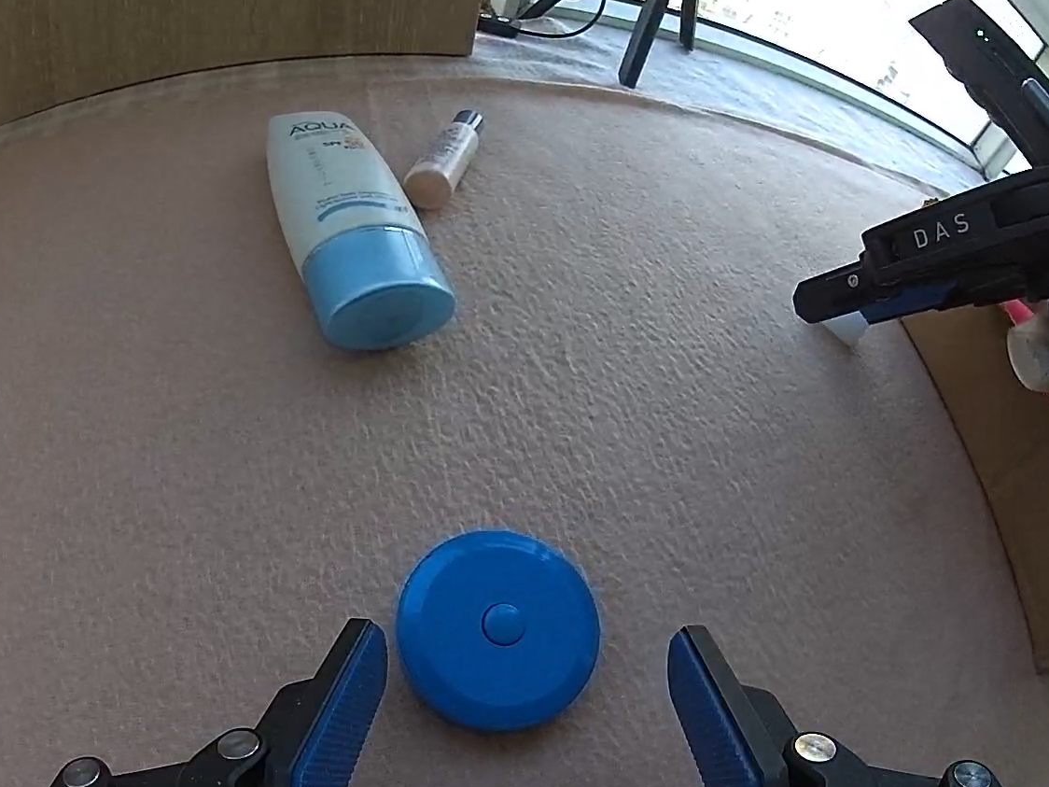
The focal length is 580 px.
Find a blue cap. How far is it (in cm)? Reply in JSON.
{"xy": [496, 615], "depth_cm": 13.4}
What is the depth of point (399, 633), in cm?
12.9
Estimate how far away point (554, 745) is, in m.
0.135
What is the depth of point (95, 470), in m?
0.136
